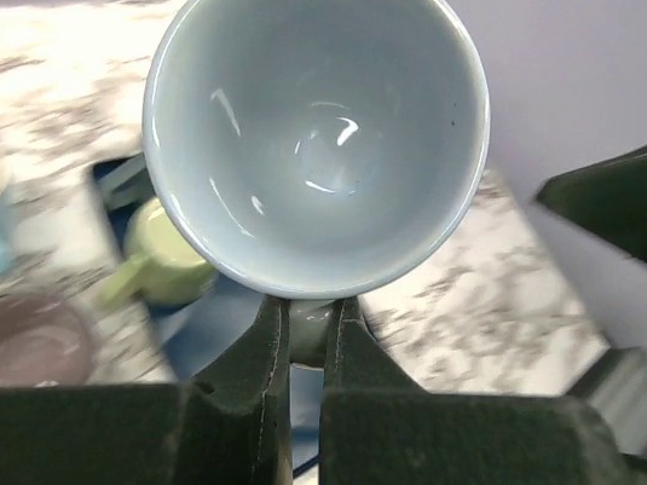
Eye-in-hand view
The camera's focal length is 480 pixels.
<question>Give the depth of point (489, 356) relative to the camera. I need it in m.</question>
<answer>It's about 0.592 meters away.</answer>
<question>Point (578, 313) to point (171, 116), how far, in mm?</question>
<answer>Roughly 719 millimeters in a straight line.</answer>
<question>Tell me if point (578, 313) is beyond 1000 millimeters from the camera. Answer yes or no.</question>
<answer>no</answer>
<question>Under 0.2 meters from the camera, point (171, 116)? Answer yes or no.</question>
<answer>yes</answer>
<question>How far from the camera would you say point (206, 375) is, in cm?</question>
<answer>I'd estimate 8.3 centimeters.</answer>
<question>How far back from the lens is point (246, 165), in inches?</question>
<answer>5.6 inches.</answer>
